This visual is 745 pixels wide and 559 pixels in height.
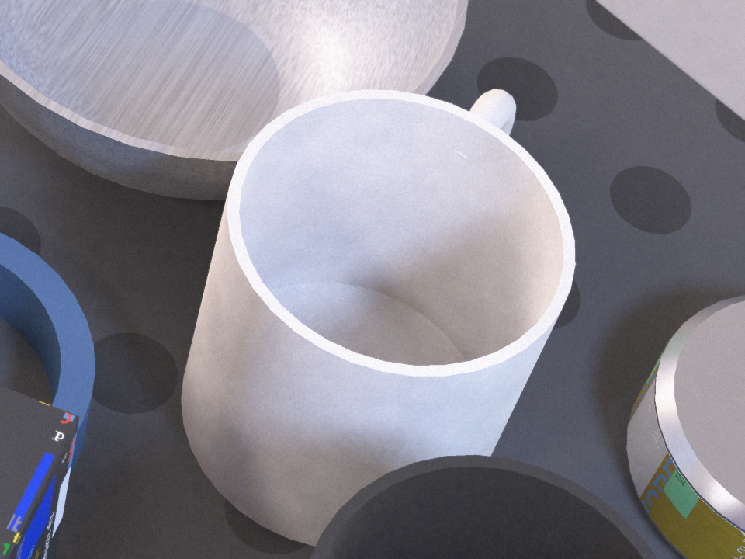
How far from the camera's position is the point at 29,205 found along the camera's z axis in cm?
60.3

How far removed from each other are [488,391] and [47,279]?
130mm

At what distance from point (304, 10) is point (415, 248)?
0.358ft

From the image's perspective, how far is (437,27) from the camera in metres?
0.614

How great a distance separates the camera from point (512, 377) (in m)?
0.512

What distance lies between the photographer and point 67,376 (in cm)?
54.4

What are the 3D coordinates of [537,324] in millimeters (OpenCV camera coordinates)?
(40, 11, 506)

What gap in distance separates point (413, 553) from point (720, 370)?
13.0cm

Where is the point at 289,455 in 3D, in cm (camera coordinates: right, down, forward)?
(-2.1, 4.4, 52.7)

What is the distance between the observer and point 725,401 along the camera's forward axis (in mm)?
569

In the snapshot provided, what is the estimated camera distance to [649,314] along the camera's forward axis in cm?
62.7

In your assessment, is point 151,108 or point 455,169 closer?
point 455,169

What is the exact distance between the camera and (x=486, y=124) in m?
0.540

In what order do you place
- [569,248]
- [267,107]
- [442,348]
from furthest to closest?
[267,107], [442,348], [569,248]

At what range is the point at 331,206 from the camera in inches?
22.59

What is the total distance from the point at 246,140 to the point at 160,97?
30mm

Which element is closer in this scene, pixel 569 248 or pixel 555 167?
pixel 569 248

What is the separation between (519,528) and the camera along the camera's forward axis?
47.4 cm

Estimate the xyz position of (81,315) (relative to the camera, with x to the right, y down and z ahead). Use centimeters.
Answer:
(-7.8, 1.0, 55.6)

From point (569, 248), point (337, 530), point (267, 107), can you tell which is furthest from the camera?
point (267, 107)

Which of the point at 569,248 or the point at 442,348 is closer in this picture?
the point at 569,248

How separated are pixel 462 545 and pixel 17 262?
15.5 centimetres
